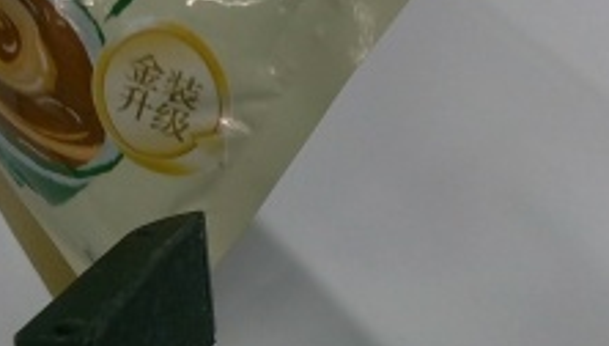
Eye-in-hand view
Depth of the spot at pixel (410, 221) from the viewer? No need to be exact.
18 centimeters
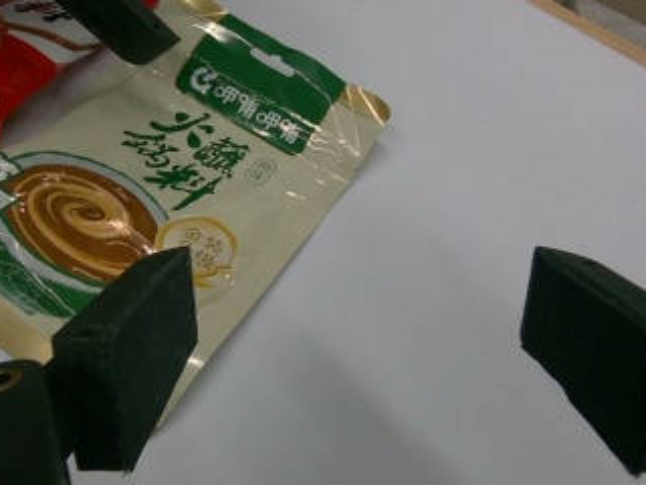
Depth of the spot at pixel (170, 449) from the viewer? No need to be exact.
13 centimeters
